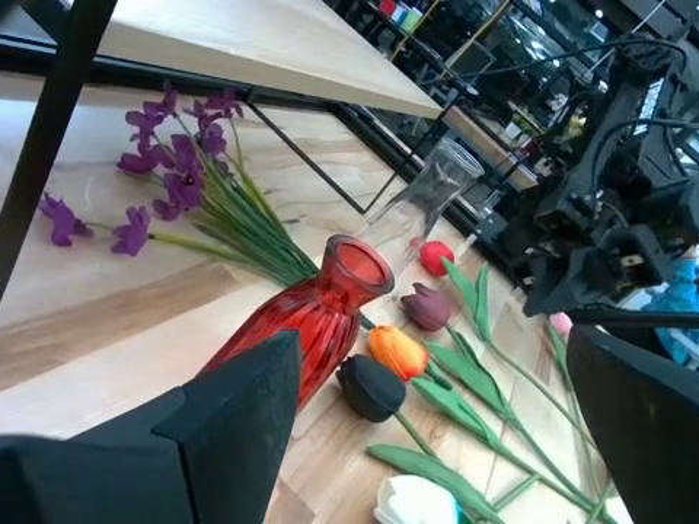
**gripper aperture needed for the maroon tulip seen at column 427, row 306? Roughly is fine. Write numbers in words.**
forty millimetres

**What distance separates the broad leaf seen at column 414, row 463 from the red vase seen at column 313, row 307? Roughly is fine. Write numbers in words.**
one hundred forty-three millimetres

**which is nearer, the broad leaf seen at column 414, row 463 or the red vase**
the red vase

